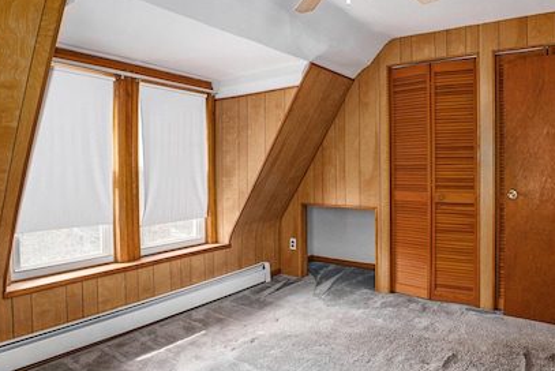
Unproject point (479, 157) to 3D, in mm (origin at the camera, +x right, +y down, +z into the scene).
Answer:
(1607, -223, 3074)

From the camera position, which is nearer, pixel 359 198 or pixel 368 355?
pixel 368 355

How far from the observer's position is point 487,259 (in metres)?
3.10

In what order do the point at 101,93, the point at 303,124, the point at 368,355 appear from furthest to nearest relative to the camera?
1. the point at 303,124
2. the point at 101,93
3. the point at 368,355

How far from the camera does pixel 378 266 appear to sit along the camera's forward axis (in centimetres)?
364

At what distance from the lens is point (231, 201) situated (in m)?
3.76

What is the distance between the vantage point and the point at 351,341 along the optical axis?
268cm

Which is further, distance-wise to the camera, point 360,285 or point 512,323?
point 360,285

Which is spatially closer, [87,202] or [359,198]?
[87,202]

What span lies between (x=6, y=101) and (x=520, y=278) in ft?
11.1

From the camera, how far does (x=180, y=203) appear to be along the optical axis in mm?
3566

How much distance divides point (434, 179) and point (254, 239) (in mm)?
1831

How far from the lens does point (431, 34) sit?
3.21 m

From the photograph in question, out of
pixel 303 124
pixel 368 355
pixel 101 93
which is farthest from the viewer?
pixel 303 124

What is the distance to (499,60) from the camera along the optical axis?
9.79 ft

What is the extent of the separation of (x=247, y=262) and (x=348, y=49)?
219cm

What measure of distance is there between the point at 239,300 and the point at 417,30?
272cm

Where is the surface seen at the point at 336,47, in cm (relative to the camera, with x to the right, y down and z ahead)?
(45, -105, 299)

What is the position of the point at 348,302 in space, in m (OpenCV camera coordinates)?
(0.61, 0.99, 3.43)

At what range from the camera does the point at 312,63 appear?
3082 mm

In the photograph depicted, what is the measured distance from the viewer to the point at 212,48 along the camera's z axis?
2753mm

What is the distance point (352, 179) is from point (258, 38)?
1708 mm

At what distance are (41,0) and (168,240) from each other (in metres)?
2.23
